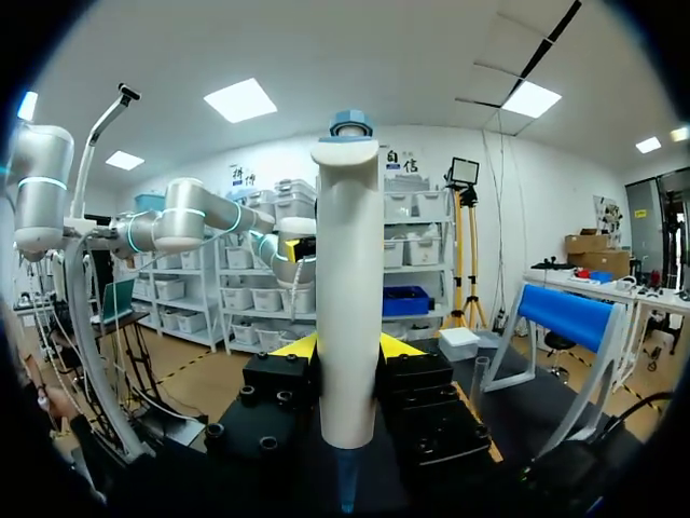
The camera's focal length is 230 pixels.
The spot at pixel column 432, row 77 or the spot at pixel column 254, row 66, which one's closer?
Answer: the spot at pixel column 254, row 66
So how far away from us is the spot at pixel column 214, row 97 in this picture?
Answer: 150 cm
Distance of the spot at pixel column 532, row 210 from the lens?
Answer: 226 cm
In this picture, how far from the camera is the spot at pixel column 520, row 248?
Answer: 228 cm
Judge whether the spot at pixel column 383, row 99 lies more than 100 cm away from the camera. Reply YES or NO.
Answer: YES
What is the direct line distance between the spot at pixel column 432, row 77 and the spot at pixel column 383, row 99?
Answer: 60 cm
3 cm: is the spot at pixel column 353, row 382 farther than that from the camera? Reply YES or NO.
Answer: YES
